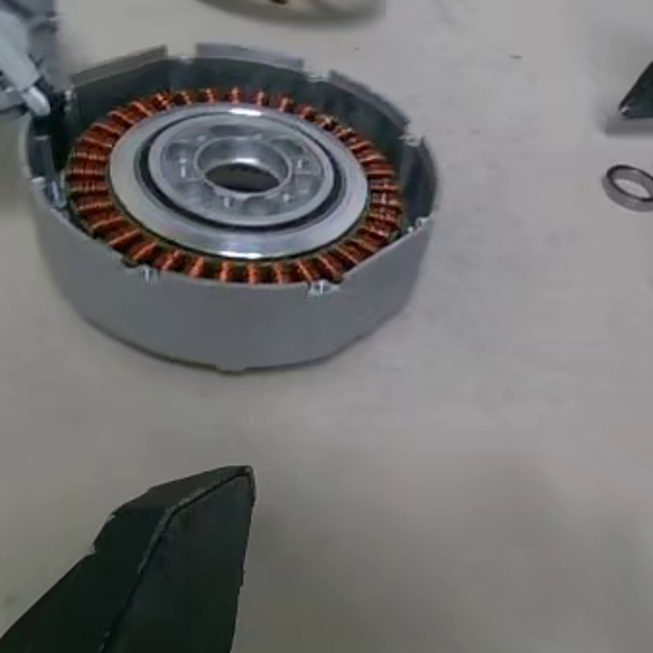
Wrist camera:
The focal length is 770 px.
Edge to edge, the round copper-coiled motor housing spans 85 mm.
